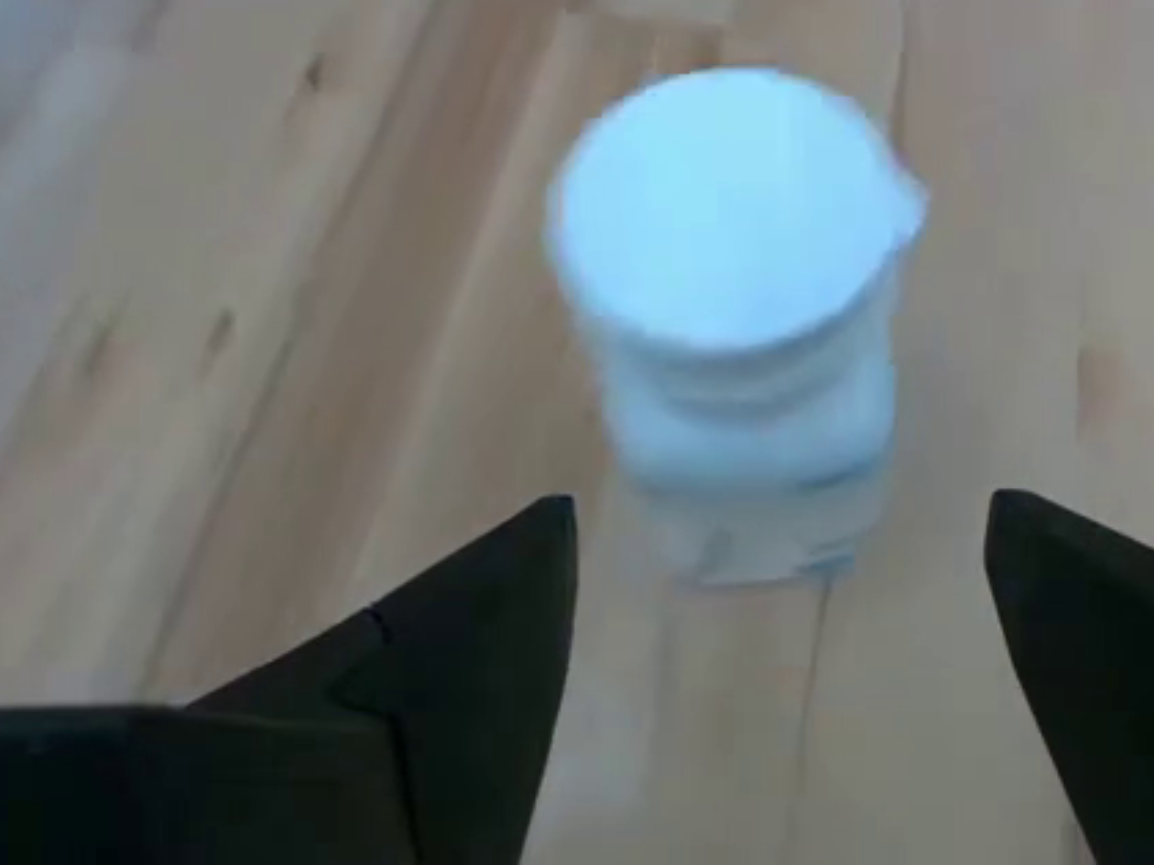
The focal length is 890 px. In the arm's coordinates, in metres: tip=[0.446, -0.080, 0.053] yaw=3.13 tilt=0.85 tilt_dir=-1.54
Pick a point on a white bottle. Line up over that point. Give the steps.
White bottle: pixel (732, 314)
Going straight down, the gripper lands at: (771, 636)
Gap right in the image ≈ -0.005 m
Gap up in the image ≈ 0.014 m
Image right, in the arm's axes = (cos(yaw), sin(yaw)) = (cos(3.13), sin(3.13)) = (-1.000, 0.012)
Image up, in the arm's axes = (-sin(yaw), cos(yaw)) = (-0.012, -1.000)
Move = gap right × image right + gap up × image up = -0.005 × (-1.000, 0.012) + 0.014 × (-0.012, -1.000) = (0.005, -0.014) m
New position = tip + move = (0.446, -0.080) + (0.005, -0.014) = (0.451, -0.094) m
Length of the move = √(0.005² + (-0.014)²) = 0.015 m
Lined up already (within 0.02 m)? 0.015 < 0.02, so yes
